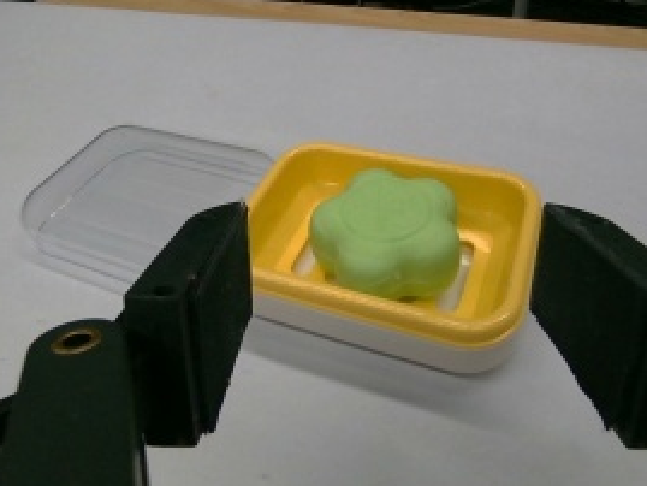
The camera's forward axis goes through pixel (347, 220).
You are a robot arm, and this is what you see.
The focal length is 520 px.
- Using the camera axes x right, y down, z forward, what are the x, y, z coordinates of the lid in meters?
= (-0.122, -0.009, 0.307)
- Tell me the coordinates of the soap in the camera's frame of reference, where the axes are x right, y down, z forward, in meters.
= (0.015, 0.004, 0.211)
